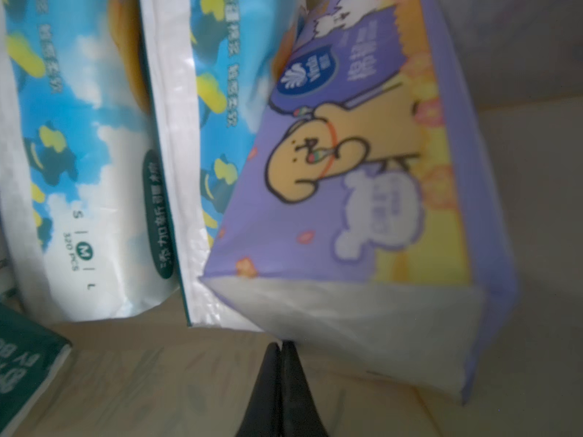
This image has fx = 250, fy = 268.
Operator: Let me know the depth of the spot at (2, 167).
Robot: Estimated at 0.088 metres.
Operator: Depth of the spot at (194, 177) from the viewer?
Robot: That's 0.094 metres.
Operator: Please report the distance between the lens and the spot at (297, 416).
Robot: 0.062 metres.
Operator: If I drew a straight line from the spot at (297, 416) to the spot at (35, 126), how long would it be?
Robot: 0.126 metres or so.
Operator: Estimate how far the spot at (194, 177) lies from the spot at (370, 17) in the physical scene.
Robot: About 0.085 metres, straight-line.
